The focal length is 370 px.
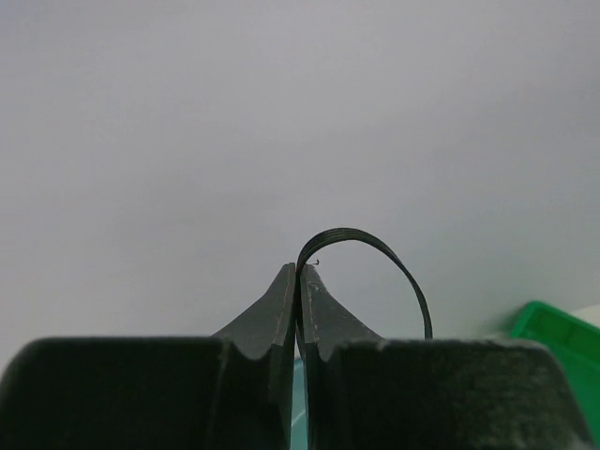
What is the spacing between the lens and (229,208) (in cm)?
33.8

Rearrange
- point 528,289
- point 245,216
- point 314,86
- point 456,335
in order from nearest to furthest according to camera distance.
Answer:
point 314,86 → point 245,216 → point 528,289 → point 456,335

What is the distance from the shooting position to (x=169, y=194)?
12.43 inches

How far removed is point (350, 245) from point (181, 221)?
0.576 feet

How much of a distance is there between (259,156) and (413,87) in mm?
141

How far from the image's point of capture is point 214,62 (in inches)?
10.29

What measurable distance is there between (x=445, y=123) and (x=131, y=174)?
0.28 metres

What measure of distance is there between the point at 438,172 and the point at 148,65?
0.893 feet

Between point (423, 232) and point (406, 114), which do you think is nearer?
point (406, 114)

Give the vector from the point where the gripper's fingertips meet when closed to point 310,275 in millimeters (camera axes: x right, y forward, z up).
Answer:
(5, -20, 2)

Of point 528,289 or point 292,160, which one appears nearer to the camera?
point 292,160

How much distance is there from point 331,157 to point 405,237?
0.463 ft

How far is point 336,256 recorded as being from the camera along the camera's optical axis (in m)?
0.40

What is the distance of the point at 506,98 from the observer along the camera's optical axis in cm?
33.0

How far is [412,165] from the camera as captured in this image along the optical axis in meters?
0.35

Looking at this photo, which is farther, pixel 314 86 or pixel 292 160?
pixel 292 160

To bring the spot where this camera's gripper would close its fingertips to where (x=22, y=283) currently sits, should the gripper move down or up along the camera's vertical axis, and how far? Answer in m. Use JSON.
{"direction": "down", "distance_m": 0.032}

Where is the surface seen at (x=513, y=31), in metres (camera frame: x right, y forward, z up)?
(0.171, 0.294, 0.161)

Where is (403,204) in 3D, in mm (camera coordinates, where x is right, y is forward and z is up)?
(105, 380, 27)

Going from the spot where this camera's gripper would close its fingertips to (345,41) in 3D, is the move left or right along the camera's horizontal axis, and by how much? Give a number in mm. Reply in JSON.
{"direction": "right", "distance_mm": 34}

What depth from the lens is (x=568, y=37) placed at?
1.008 feet

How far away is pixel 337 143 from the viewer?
0.32m

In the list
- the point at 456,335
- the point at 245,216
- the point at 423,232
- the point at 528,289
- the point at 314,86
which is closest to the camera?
the point at 314,86

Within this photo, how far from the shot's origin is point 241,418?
41 millimetres

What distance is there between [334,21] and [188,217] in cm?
20.1

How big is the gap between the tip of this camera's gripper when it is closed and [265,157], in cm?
18.5

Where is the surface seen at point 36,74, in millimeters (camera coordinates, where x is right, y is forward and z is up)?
(-178, 243, 104)
